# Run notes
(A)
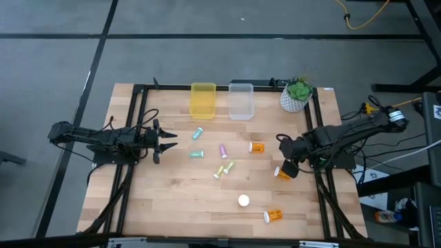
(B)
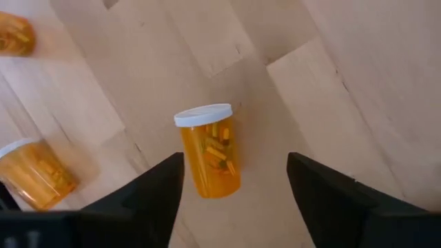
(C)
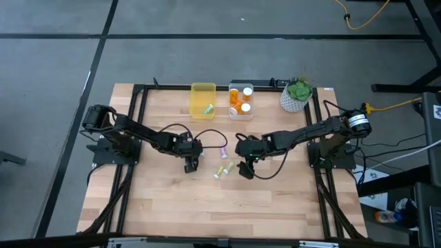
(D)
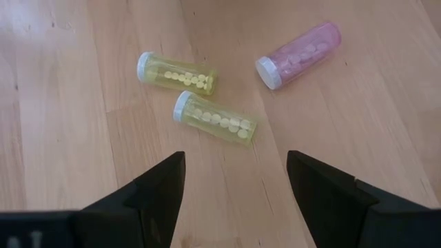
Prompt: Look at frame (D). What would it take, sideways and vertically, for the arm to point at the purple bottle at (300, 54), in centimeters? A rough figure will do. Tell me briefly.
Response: About 5 centimeters to the right and 5 centimeters up.

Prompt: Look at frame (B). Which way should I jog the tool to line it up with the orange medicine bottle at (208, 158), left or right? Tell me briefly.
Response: Going by the photo, left.

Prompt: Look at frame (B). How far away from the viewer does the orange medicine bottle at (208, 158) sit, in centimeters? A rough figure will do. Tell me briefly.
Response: Its depth is about 16 centimeters.

